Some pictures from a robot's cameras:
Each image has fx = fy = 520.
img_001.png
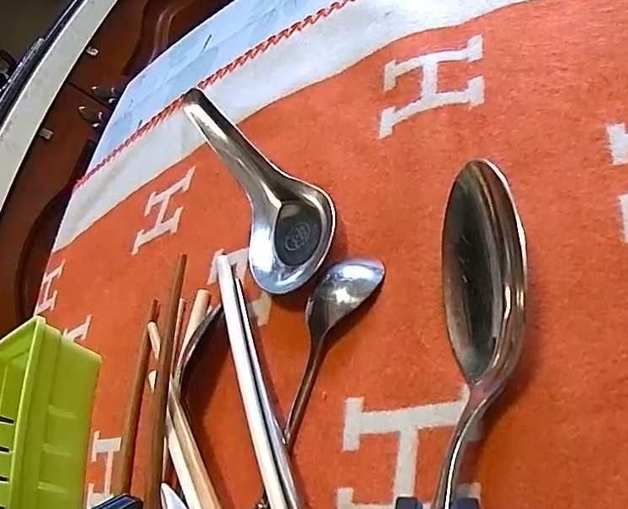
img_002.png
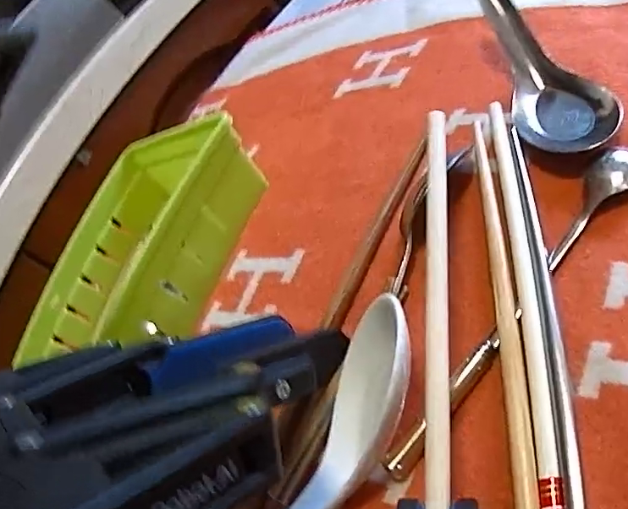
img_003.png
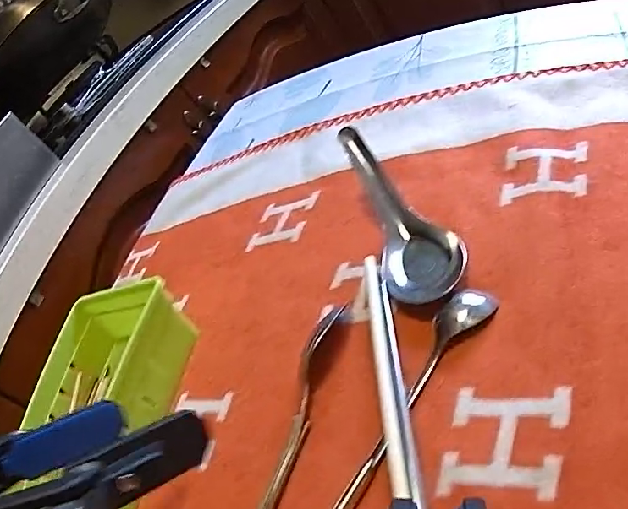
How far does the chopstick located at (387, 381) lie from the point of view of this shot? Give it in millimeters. The distance from the camera to the chopstick located at (387, 381) is 208 mm.
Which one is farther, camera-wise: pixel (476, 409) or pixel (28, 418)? Comparing pixel (28, 418) and pixel (476, 409), the more distant object is pixel (28, 418).
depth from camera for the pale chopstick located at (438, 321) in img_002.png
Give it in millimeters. The camera is separated from the pale chopstick located at (438, 321) in img_002.png by 137 mm.
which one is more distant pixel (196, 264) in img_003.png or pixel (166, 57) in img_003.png Measured from the camera, the farther of pixel (196, 264) in img_003.png and pixel (166, 57) in img_003.png is pixel (166, 57) in img_003.png.
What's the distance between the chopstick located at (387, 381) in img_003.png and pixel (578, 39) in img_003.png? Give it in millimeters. The distance from the chopstick located at (387, 381) in img_003.png to pixel (578, 39) in img_003.png is 307 mm.
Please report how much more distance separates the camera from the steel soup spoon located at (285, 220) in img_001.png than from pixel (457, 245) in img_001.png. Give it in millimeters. How much farther the steel soup spoon located at (285, 220) in img_001.png is than pixel (457, 245) in img_001.png from the camera: 71 mm.
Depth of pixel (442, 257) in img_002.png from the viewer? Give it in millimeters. The camera is separated from pixel (442, 257) in img_002.png by 149 mm.
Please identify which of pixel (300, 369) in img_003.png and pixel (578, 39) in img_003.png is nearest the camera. Checking pixel (300, 369) in img_003.png against pixel (578, 39) in img_003.png, the one with less depth is pixel (300, 369) in img_003.png.
